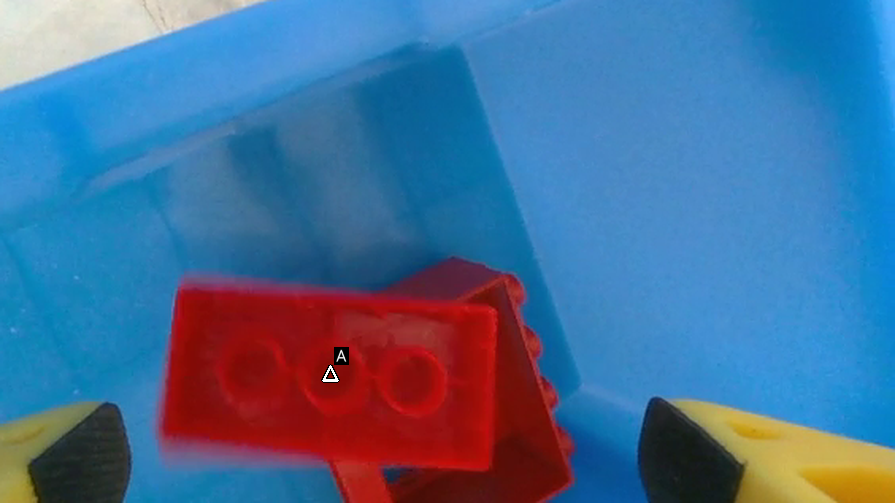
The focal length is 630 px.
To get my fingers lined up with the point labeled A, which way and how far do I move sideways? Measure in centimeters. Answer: 1.0 centimeters to the left
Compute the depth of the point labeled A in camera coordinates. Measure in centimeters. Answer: 12.0 centimeters
